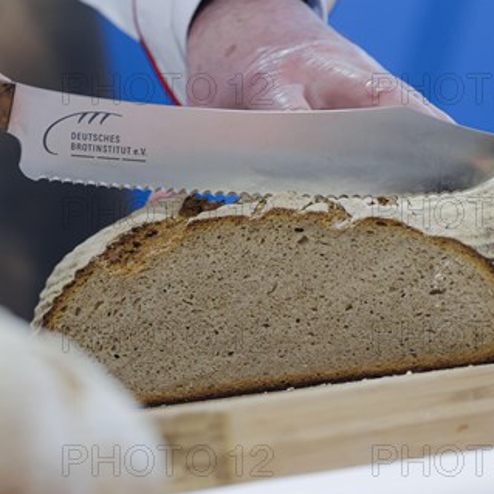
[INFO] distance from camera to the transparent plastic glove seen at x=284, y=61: 32.0 inches.
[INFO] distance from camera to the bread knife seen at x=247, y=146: 26.3 inches.
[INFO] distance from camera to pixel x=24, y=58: 39.3 inches.
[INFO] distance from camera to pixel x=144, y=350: 28.4 inches.
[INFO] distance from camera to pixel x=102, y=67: 40.8 inches.
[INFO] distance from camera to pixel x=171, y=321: 28.3 inches.
